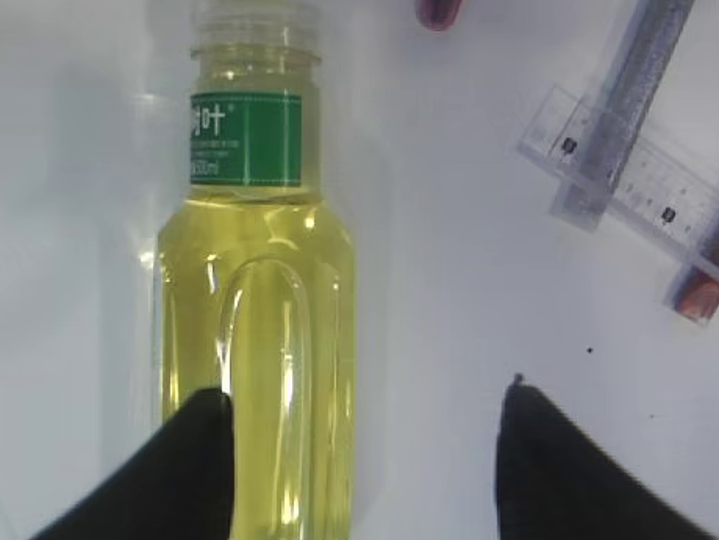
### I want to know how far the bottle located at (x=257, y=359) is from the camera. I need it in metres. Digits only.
0.244

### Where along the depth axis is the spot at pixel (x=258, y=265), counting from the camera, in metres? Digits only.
0.230

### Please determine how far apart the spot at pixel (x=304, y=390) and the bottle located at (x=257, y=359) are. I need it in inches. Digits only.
0.8

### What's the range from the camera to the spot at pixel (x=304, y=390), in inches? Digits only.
10.0

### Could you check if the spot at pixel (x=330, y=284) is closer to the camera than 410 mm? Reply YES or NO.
YES

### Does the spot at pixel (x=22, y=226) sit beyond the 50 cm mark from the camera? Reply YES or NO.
NO

